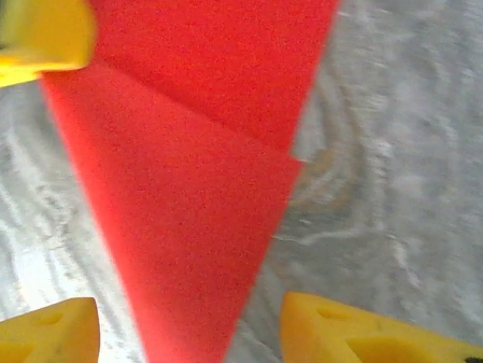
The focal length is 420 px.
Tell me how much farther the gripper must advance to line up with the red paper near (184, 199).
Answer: 5.3 centimeters.
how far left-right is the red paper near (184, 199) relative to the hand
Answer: Left by 0.1 centimeters.
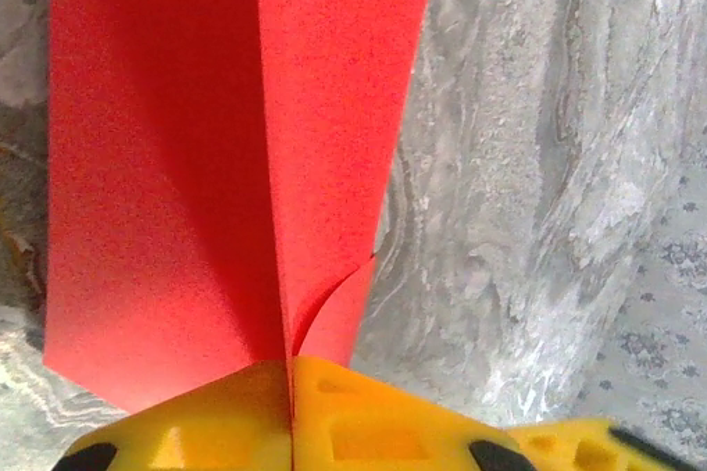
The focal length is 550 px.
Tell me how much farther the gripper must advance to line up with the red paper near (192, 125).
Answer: 2.2 centimeters.
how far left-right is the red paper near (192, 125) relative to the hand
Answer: Left by 1.7 centimeters.
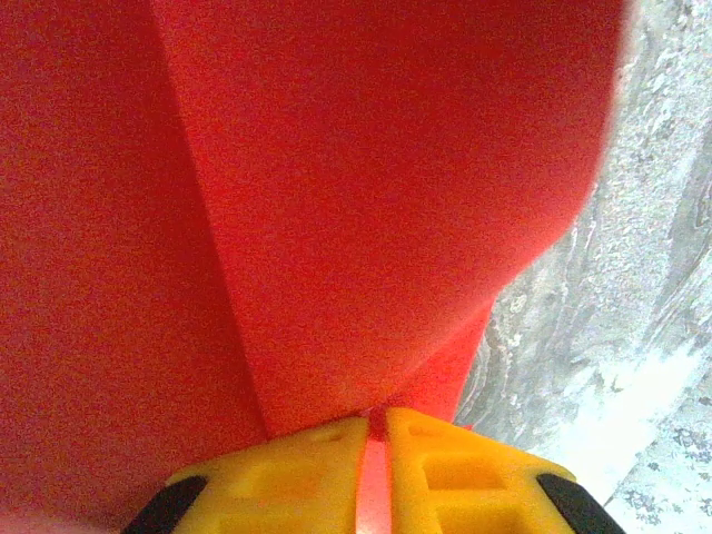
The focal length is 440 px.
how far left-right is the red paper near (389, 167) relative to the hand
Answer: Right by 0.3 centimeters.
